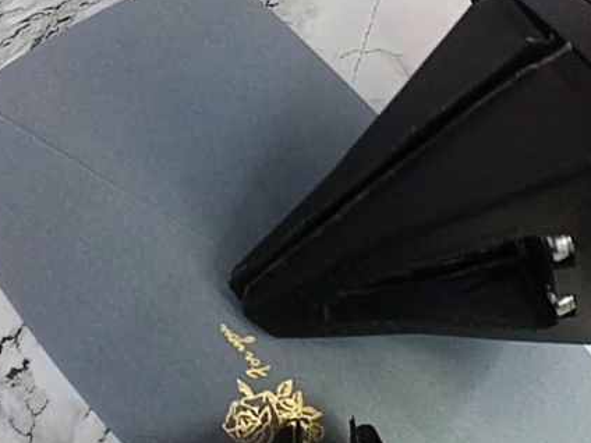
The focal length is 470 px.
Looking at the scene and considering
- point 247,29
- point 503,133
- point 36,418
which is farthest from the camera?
point 247,29

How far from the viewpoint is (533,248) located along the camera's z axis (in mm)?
84

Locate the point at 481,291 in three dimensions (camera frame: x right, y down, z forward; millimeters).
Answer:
(38, 15, 92)

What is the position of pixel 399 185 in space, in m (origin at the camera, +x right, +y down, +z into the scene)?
(0.016, -0.006, 0.073)

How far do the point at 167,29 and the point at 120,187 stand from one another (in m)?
0.05

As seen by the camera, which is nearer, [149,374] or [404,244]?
[404,244]

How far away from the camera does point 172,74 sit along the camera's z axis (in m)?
0.12

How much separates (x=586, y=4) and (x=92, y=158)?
0.365 ft

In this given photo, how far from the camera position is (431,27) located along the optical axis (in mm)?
158

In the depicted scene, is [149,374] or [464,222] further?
[149,374]

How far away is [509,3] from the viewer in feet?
0.23

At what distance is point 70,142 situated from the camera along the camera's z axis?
110mm

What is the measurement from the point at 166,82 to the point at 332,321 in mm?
77

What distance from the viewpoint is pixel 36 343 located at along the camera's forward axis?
3.71 inches

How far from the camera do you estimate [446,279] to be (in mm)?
94

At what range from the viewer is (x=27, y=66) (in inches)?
4.48

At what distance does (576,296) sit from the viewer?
0.238 feet

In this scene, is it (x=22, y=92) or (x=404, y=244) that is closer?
(x=404, y=244)

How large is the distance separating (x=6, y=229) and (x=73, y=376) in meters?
0.04

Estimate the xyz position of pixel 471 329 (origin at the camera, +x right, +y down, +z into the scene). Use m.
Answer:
(0.036, 0.023, 0.092)

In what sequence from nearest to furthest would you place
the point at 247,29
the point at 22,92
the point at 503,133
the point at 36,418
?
the point at 503,133, the point at 36,418, the point at 22,92, the point at 247,29

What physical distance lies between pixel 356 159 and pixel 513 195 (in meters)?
0.03

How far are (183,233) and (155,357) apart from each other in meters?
0.03
